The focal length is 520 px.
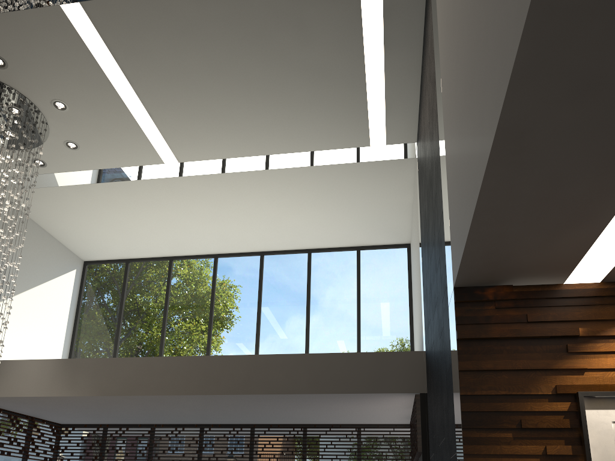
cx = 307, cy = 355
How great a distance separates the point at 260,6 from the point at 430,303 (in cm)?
316

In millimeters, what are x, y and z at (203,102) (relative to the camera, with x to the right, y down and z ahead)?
(-1192, -2890, 5925)

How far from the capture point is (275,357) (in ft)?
20.6

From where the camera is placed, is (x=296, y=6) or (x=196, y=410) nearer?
(x=296, y=6)

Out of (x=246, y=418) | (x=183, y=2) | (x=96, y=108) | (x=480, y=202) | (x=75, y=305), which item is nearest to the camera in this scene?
(x=480, y=202)

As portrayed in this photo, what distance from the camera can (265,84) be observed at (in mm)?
5649

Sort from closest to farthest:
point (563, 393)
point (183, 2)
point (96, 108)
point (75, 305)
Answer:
1. point (563, 393)
2. point (183, 2)
3. point (96, 108)
4. point (75, 305)

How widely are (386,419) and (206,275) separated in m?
4.23

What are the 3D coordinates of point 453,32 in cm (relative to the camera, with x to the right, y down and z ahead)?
(81, -179, 287)

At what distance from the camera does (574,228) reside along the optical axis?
2414 millimetres

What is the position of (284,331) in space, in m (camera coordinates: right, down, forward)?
(-0.39, -0.40, 8.87)

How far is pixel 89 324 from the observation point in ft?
31.2

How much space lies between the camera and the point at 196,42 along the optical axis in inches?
203

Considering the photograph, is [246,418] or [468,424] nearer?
[468,424]

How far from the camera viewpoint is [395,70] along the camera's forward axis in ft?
17.8

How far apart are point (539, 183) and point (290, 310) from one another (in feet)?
22.9

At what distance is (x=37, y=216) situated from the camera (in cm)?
839

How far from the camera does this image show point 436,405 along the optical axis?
442 cm

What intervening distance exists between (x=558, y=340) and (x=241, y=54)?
171 inches

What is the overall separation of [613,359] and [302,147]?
497 centimetres

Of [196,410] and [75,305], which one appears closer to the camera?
[196,410]

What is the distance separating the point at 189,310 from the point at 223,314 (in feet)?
2.10

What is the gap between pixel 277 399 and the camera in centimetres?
644
